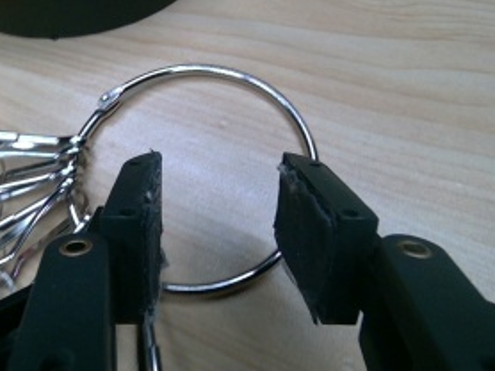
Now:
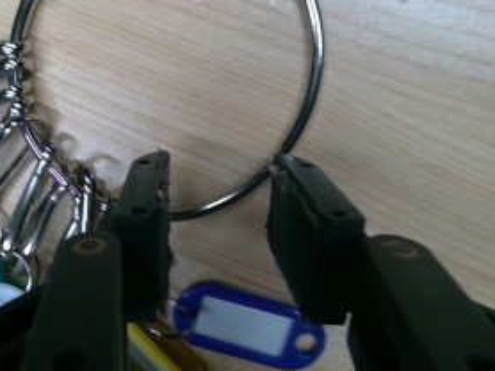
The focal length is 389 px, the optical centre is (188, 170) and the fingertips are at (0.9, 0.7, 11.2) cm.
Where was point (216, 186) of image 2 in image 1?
[233, 266]
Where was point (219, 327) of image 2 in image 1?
out of view
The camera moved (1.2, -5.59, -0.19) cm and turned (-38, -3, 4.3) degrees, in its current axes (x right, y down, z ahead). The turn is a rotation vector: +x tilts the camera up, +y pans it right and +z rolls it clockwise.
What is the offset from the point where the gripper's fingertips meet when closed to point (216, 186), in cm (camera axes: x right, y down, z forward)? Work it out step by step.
Same point in image 1: (233, 266)
Lens distortion: small
With the camera's turn undone = (233, 266) rotated by (38, 3, -4.3) degrees = (255, -9)
Shift in y = -9 − 186 = -195 px
Pixels from centre = -9 − 170 = -179 px
Depth = (focal length × move down − pixels from centre × move ahead) ÷ shift = (389 × (-5.59) − (-179) × (-0.19)) ÷ (-195) = (-2174.51 − 34.01) ÷ (-195) = -2208.52 ÷ (-195) = 11.3 cm
Right of the camera = (x − centre x) × depth ÷ focal length = (216 − 188) × 11.3 ÷ 389 = 0.8 cm
Down from the camera = (y − centre y) × depth ÷ focal length = (186 − 170) × 11.3 ÷ 389 = 0.5 cm
Offset = (right, down, depth) − fingertips = (0.8, 0.5, 11.3) − (0.9, 0.7, 11.2) = (-0.1, -0.2, 0.1) cm
Between the fingers? yes
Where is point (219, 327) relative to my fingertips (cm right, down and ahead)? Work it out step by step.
Same point in image 1: out of view, so can't triangulate
Depth by eye ≈ 11.8 cm
Right of the camera = (x − centre x) × depth ÷ focal length = (219 − 188) × 11.8 ÷ 389 = 0.9 cm
Down from the camera = (y − centre y) × depth ÷ focal length = (327 − 170) × 11.8 ÷ 389 = 4.8 cm
Offset = (right, down, depth) − fingertips = (0.9, 4.8, 11.8) − (0.9, 0.7, 11.2) = (0.0, 4.1, 0.6) cm
Between the fingers? no
